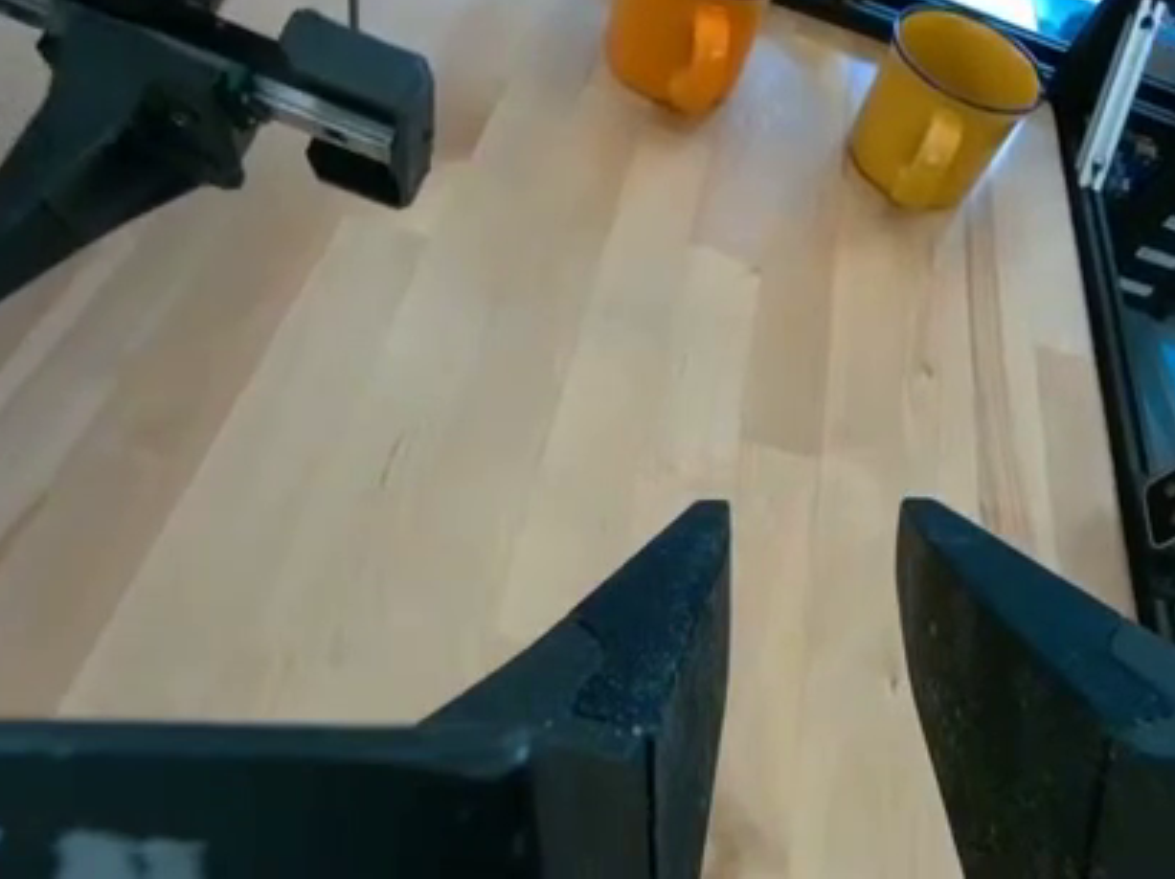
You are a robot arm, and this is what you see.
If the handle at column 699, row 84 were pulled directly toward the mug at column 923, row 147, would it move to the right or left in the image?
(1) left
(2) right
2
If something is placed just right of the mug in the picture, is it on the side of the mug that faces the handle?
(1) no
(2) yes
1
